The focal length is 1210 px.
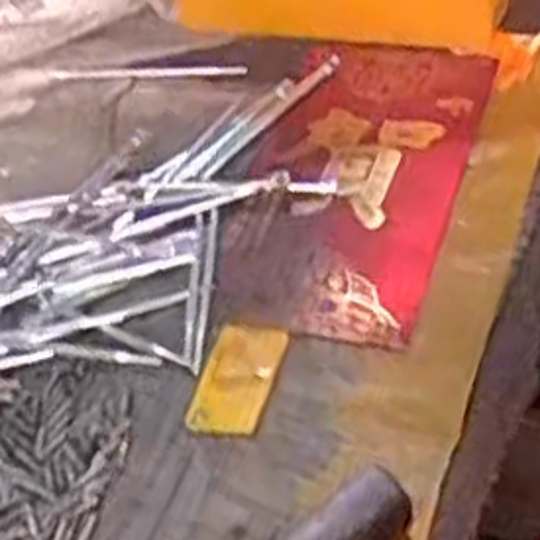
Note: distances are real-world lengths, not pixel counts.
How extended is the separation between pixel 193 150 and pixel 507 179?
0.130m

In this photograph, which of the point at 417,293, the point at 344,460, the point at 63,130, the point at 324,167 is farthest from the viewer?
the point at 63,130

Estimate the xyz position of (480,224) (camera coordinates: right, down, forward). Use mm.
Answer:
(79, -17, 448)

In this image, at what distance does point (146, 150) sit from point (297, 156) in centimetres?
6.3

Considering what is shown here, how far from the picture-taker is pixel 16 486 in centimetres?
39.5

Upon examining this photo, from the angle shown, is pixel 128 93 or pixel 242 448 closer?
pixel 242 448

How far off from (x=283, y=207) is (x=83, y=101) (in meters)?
0.129

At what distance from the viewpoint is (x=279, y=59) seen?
1.774 feet

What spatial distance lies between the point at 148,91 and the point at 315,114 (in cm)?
8.0

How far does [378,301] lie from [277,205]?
0.207 feet

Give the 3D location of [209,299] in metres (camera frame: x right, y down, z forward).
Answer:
(-0.022, 0.010, 0.441)

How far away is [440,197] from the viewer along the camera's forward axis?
0.459 m

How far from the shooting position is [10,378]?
1.401ft

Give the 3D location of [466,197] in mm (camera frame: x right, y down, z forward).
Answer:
(76, -28, 461)

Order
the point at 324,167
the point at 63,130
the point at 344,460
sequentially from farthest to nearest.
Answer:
the point at 63,130
the point at 324,167
the point at 344,460

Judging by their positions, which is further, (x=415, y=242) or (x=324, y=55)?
(x=324, y=55)

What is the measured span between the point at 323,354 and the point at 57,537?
0.104m

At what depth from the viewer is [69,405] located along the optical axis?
1.363 feet

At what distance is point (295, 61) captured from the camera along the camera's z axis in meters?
0.539

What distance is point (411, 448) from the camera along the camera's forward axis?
1.250 ft

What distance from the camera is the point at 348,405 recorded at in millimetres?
399

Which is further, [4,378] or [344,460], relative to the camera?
[4,378]

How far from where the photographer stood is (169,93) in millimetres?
536
